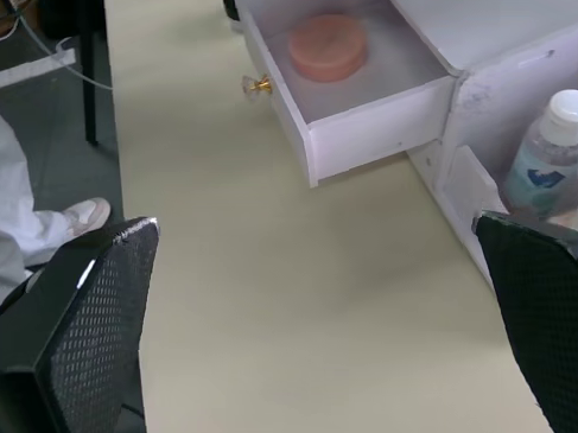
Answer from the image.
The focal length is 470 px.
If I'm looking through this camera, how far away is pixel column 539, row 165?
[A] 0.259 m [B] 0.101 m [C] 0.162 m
A
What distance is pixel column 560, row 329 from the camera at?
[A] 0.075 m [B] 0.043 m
A
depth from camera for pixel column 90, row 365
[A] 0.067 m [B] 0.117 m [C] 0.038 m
A
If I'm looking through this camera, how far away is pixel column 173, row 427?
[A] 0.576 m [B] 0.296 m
B
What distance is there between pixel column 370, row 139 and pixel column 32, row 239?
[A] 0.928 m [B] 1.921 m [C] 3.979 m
A
